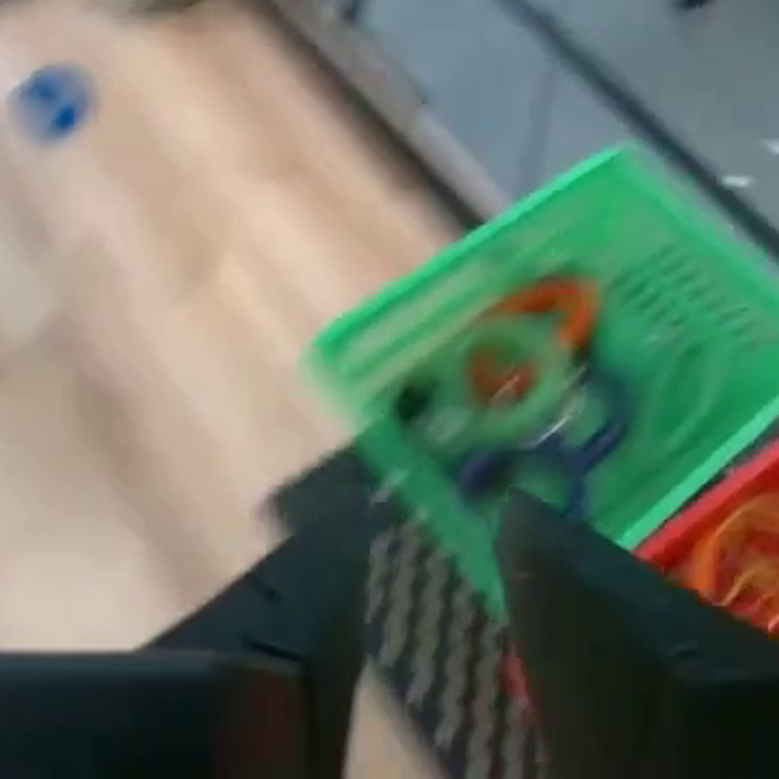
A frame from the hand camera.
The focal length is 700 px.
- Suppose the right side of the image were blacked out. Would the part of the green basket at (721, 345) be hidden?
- yes
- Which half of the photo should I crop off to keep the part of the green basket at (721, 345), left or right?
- left
